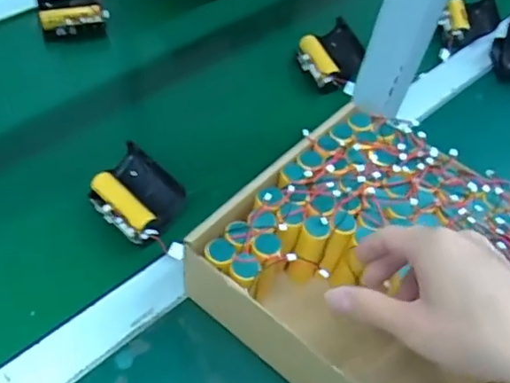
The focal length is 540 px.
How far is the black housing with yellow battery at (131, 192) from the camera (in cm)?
48.7
